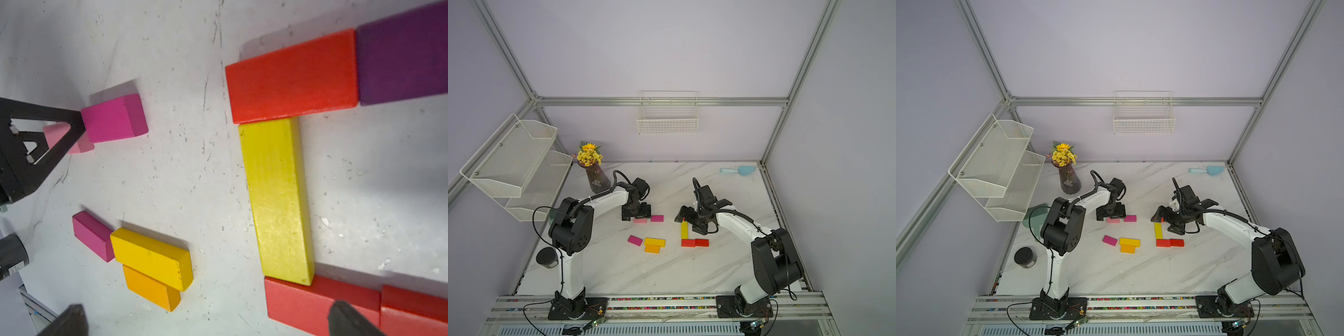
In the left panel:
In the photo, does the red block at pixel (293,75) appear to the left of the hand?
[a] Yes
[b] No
b
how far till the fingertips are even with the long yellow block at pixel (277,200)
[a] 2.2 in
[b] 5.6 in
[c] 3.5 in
a
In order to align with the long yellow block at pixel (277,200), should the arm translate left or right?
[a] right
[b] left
a
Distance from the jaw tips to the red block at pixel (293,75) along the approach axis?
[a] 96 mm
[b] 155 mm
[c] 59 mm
c
